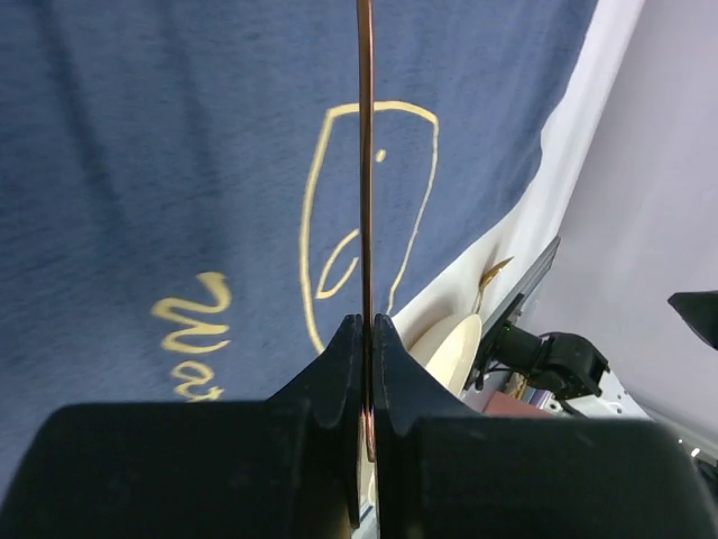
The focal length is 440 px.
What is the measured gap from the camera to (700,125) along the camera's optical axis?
0.669m

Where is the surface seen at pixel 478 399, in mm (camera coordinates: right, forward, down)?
(206, 792, 233)

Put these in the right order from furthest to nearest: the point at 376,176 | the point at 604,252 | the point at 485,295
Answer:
the point at 604,252, the point at 485,295, the point at 376,176

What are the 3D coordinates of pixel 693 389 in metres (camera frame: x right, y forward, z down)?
(0.651, 0.857, 0.235)

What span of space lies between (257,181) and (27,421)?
9.6 centimetres

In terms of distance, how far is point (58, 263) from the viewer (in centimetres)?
10.7

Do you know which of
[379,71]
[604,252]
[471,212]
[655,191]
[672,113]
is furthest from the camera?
[604,252]

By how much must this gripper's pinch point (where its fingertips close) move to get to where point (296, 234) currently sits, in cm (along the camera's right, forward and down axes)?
(-2.9, 3.1, -3.4)

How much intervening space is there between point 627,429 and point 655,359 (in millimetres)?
1032

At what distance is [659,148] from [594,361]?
1.239 ft

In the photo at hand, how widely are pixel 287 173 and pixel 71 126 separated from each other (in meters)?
0.074

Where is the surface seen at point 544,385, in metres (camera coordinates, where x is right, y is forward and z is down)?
(0.256, 0.621, 0.164)

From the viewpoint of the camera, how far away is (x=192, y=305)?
14.9 cm

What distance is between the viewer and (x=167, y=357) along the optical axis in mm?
150

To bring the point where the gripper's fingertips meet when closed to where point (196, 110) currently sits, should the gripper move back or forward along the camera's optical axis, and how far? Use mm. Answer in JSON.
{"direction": "back", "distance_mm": 29}

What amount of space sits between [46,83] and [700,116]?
840 mm

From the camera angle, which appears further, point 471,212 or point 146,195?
point 471,212

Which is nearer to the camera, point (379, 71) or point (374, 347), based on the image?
point (374, 347)

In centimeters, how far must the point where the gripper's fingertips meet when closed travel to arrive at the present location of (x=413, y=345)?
23.8

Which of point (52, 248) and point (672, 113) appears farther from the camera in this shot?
point (672, 113)

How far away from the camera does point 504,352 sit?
657mm

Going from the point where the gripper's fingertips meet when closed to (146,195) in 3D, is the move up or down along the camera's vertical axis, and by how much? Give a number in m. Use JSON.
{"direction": "up", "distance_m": 0.039}

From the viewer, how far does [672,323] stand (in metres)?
0.828

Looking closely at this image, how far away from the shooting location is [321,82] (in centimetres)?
15.5

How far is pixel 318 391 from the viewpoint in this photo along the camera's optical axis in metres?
0.084

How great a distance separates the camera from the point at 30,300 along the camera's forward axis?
0.345 ft

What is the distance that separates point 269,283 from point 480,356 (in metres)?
0.507
